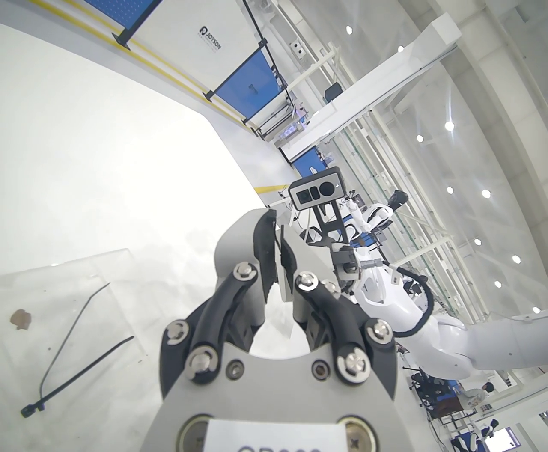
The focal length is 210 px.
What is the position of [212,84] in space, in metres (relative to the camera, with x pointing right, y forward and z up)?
(-0.985, 2.927, 2.077)

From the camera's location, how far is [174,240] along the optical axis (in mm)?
276

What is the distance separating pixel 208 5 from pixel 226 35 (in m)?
0.452

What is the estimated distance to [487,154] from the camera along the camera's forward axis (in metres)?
3.510

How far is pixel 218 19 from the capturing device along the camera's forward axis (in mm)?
2052

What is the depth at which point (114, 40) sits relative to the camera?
166.0 centimetres

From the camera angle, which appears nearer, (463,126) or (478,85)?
(478,85)

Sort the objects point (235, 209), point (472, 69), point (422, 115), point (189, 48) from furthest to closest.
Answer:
point (422, 115)
point (472, 69)
point (189, 48)
point (235, 209)

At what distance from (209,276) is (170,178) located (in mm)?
178

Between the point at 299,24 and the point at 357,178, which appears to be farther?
the point at 357,178

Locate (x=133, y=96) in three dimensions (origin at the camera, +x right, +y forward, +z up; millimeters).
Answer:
(-274, 364, 243)

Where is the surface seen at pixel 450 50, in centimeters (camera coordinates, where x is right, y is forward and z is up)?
(266.9, 285.2, 275.0)

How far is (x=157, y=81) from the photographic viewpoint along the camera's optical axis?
2.057m

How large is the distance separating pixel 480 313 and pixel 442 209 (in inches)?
119.70

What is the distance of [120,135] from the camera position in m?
0.291

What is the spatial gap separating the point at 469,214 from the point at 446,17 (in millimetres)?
4198

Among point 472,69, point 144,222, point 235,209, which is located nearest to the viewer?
point 144,222

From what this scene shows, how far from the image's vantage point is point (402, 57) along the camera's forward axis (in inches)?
127.74

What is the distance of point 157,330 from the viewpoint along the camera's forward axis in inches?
7.69

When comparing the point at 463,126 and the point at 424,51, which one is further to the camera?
the point at 463,126

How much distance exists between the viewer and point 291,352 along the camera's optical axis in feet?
1.187

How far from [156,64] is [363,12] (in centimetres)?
434.1

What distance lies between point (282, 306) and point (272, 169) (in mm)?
4033
